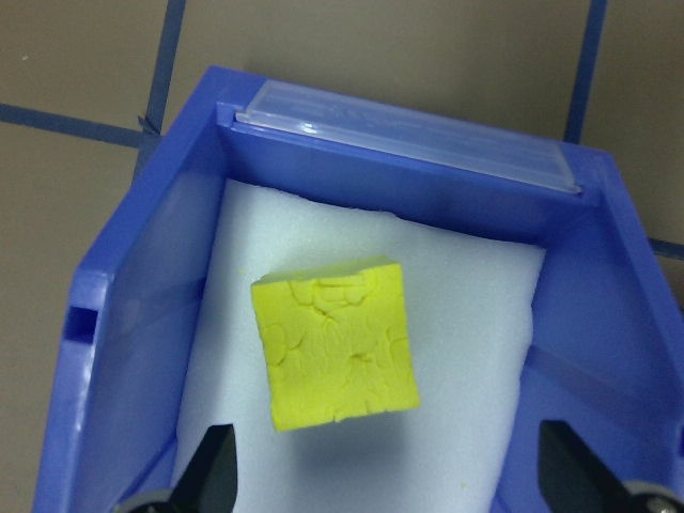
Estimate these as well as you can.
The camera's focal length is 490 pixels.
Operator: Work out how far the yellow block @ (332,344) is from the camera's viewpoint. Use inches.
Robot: 7.6
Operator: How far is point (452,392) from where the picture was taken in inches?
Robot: 10.0
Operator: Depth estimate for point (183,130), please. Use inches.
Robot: 7.7
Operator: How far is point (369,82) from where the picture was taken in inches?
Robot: 11.0
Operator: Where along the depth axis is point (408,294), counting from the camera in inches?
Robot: 9.9
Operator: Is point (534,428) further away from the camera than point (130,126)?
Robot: No.
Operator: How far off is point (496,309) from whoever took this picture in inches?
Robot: 10.0
